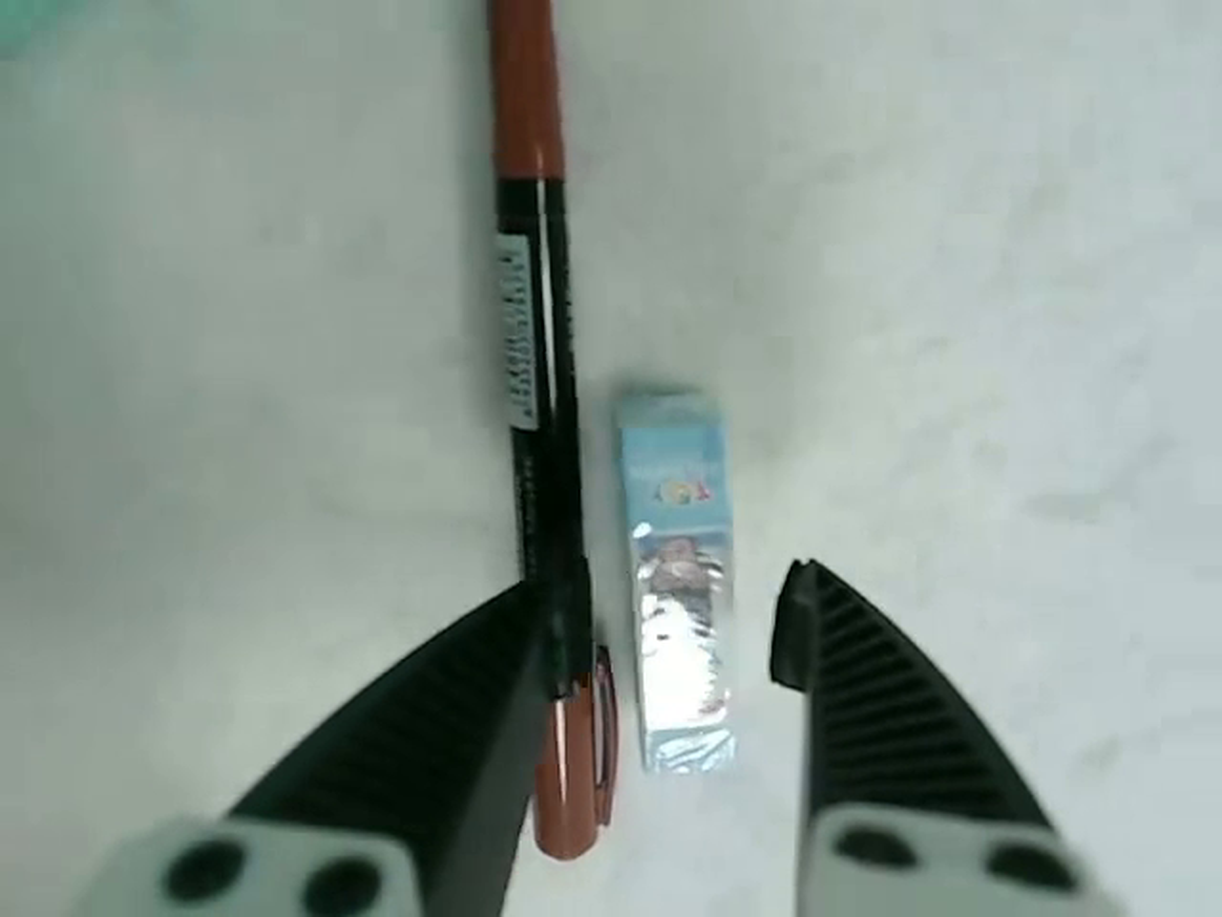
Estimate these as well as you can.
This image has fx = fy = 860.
Q: Find the true width of the small blue block near x=674, y=480. Use millimetres.
A: 17 millimeters
Q: What distance separates the red-brown pen near x=527, y=287 from the camera (millimetres)?
A: 131 millimeters
